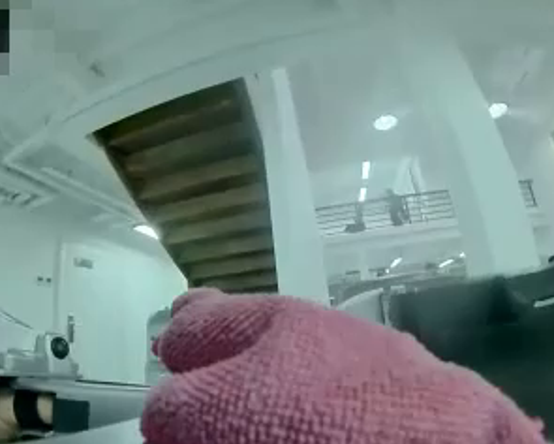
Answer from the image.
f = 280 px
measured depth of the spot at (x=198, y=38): 1.63 m
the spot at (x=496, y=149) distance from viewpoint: 1.03 m
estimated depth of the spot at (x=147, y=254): 4.49 m
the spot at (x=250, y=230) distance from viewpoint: 2.78 m
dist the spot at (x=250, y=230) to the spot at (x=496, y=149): 2.16 m
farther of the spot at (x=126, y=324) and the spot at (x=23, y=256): the spot at (x=126, y=324)
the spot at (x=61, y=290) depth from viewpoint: 2.82 m
